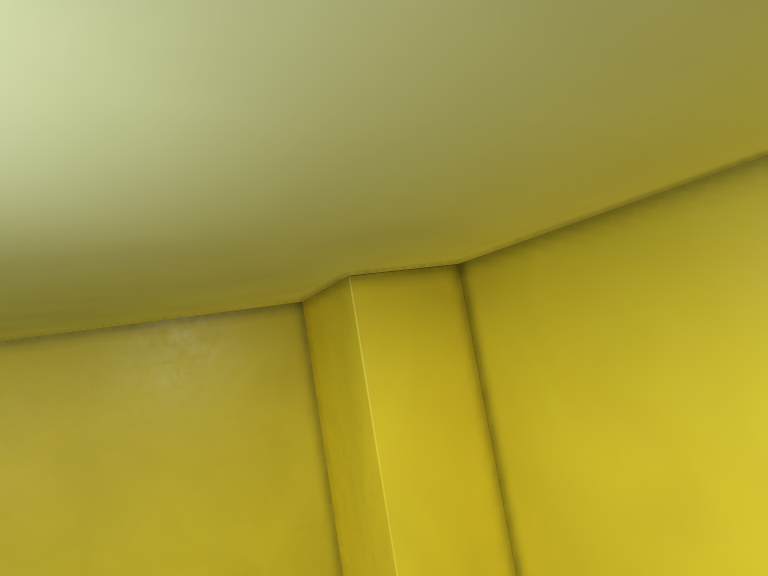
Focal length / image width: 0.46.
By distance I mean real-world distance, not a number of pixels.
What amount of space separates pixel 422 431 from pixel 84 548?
2.988 ft

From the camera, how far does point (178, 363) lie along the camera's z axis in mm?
1065

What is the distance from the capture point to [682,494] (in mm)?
513

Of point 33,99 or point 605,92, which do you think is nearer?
point 33,99

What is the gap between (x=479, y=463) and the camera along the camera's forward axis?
2.791 ft

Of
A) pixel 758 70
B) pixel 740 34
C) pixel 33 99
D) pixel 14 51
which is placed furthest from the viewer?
pixel 758 70

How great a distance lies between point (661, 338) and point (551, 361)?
0.202m

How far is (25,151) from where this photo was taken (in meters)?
0.175

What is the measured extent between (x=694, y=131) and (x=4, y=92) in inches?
16.67

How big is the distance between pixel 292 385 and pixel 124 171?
105.6 centimetres

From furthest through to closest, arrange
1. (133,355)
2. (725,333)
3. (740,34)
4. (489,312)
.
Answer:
1. (133,355)
2. (489,312)
3. (725,333)
4. (740,34)

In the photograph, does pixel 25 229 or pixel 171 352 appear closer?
pixel 25 229

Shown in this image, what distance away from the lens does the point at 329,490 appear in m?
1.181

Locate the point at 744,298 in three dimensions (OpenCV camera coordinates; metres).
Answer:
(0.420, 0.012, 0.429)

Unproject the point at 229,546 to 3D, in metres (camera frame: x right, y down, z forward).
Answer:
(-0.441, 0.737, 1.049)

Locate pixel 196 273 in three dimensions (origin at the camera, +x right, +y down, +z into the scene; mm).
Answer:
(-261, -20, 512)

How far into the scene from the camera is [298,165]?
0.237m

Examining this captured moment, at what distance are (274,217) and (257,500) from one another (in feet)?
3.510

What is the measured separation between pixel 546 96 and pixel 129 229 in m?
0.318

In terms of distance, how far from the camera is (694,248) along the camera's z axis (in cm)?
46.7

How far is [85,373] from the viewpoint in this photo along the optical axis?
3.201 ft

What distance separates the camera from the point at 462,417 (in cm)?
85.0

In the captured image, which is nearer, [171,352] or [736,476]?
[736,476]
